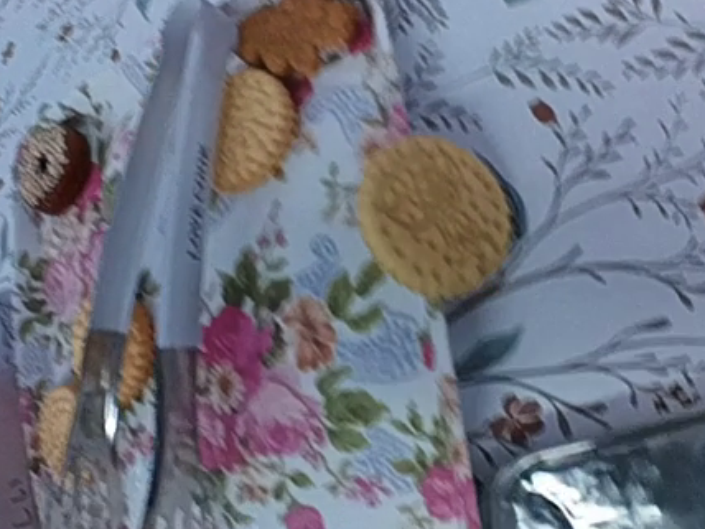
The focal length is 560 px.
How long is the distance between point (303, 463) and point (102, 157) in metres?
0.170

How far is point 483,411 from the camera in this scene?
16.3 cm

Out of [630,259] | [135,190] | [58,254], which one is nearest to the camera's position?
[630,259]

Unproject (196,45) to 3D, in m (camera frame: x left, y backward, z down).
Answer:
(0.056, -0.186, -0.078)

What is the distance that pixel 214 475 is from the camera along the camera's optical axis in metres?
0.198

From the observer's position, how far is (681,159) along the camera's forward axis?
0.482 feet

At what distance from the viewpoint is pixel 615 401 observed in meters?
0.147

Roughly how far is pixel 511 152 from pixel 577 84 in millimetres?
31

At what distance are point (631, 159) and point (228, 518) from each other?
0.188 metres

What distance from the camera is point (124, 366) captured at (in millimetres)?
206

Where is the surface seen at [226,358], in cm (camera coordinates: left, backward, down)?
(4.6, -20.1, 3.4)

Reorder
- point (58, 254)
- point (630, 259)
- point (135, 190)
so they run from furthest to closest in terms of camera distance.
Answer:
point (58, 254), point (135, 190), point (630, 259)

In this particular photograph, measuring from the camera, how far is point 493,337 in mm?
165

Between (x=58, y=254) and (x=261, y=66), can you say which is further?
(x=58, y=254)

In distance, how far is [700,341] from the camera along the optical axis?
13.8 cm

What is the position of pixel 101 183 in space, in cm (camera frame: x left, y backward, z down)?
(11.9, -24.6, -3.9)

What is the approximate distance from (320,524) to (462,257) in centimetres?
10.2

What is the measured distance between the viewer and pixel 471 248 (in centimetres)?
15.6

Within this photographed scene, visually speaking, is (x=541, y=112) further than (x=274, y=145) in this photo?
No

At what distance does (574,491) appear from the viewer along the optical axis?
147mm

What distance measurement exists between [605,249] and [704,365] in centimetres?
4.5

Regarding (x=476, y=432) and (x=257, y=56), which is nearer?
(x=476, y=432)

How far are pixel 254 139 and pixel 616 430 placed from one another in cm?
15.3
